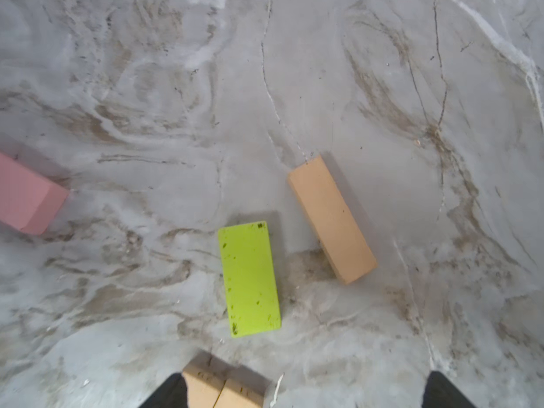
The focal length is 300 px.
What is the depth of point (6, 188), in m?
0.166
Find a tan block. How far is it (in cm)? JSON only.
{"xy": [349, 254], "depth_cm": 18.3}
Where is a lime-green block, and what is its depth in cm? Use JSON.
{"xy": [244, 240], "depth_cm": 17.7}
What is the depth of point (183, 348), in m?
0.180
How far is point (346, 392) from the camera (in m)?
0.186
